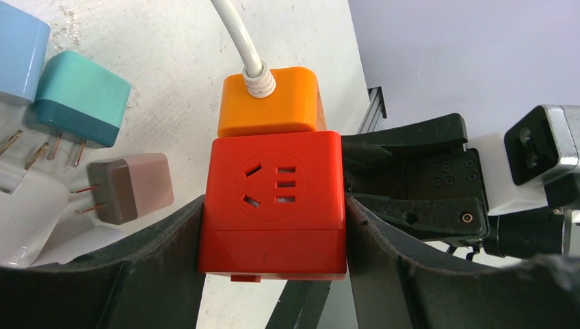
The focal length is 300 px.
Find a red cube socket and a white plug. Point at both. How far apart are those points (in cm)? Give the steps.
Red cube socket: pixel (274, 226), depth ~ 11.5 cm
White plug: pixel (33, 193), depth ~ 15.7 cm
Gap in the image plane ~ 13.2 cm
Depth gap = 15.7 - 11.5 = 4.2 cm
Straight-line distance = sqrt(gap in the image plane**2 + depth gap**2) = sqrt(13.2**2 + 4.2**2) = 13.9 cm
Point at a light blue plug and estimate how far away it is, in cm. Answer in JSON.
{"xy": [24, 31], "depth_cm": 14.4}
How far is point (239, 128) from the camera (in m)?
0.13
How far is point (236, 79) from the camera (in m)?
0.14
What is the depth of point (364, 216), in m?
0.11
